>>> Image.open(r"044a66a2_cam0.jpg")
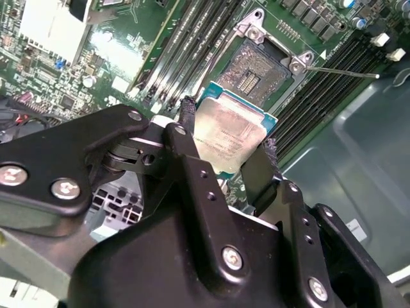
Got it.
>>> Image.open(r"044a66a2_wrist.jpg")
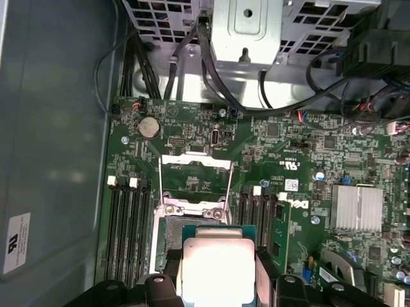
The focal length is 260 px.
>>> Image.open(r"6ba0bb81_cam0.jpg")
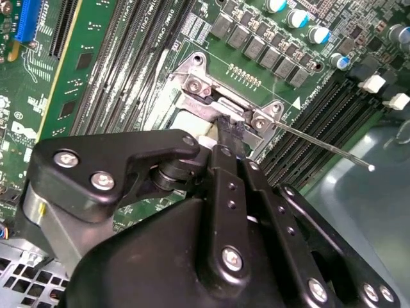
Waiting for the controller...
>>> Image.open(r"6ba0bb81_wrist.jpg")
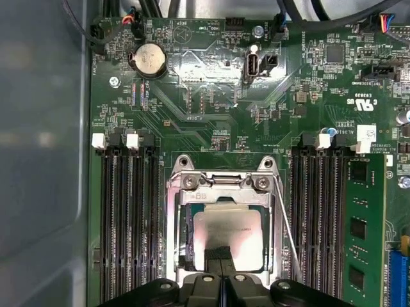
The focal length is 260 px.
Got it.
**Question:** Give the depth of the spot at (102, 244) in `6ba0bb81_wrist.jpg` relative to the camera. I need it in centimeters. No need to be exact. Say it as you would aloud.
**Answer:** seventeen centimetres

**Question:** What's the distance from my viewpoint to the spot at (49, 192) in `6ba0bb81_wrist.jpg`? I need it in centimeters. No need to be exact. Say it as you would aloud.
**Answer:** thirteen centimetres

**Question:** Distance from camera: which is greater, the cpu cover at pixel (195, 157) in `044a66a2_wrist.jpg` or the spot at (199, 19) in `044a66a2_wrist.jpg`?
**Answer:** the cpu cover at pixel (195, 157) in `044a66a2_wrist.jpg`

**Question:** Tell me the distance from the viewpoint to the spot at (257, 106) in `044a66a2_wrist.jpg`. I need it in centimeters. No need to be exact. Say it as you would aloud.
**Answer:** twenty-seven centimetres

